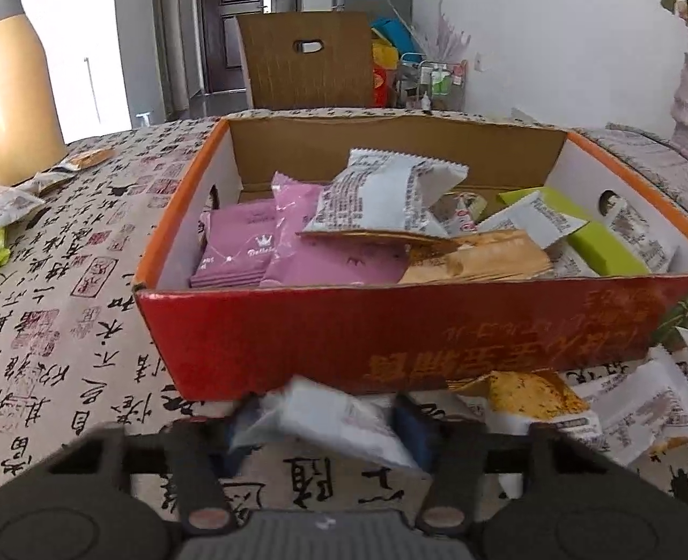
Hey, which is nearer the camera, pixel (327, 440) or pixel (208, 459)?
pixel (208, 459)

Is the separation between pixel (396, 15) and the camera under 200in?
Yes

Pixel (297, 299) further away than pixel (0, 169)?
No

